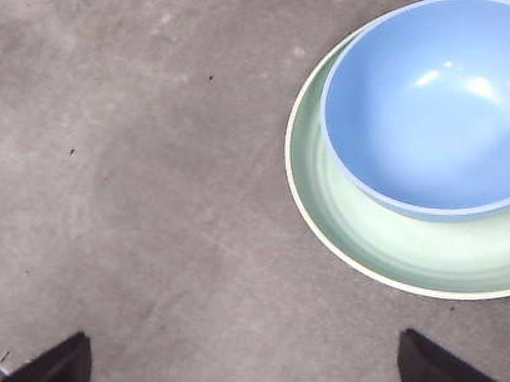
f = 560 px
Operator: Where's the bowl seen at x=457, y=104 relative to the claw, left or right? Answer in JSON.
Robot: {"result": "right"}
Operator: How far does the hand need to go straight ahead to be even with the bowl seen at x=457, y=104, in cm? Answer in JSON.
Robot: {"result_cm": 25.5}
